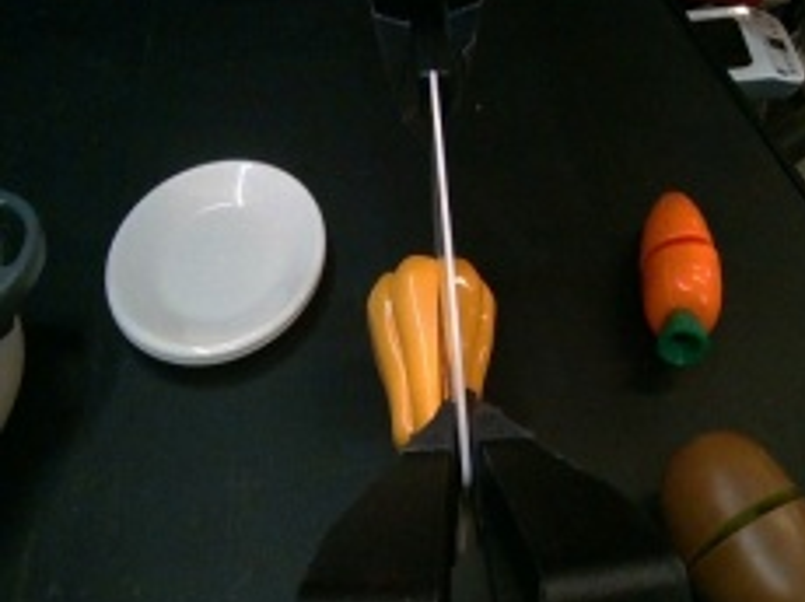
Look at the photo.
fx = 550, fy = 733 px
gripper aperture needed for the white plate?
[A] 6.6 in
[B] 4.1 in

B

Checking: how far is the white plate from my camera right now?
[A] 1.8 in
[B] 6.1 in
[C] 3.3 in
[D] 11.2 in

D

